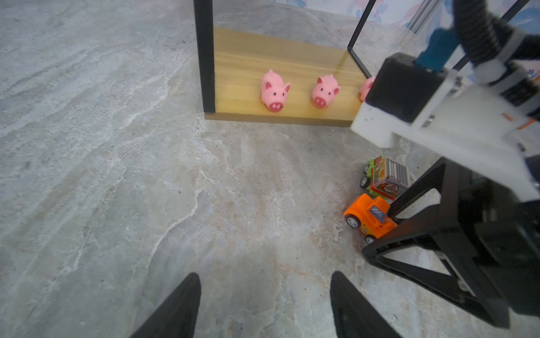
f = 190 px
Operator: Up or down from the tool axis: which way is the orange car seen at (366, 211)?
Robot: down
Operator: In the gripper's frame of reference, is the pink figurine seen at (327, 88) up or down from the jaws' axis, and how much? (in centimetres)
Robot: 6.8 cm up
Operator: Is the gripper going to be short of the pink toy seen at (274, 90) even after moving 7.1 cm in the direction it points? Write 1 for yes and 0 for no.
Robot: 1
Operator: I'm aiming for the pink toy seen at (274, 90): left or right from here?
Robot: right
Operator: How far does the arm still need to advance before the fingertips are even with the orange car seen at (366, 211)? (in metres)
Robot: 0.079 m
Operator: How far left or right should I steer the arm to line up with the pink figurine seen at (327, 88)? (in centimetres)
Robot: 8.4 cm to the right
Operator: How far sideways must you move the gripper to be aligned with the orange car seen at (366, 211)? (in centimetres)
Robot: 9.5 cm to the right
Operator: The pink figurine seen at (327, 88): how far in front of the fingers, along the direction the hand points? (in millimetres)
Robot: 206 mm
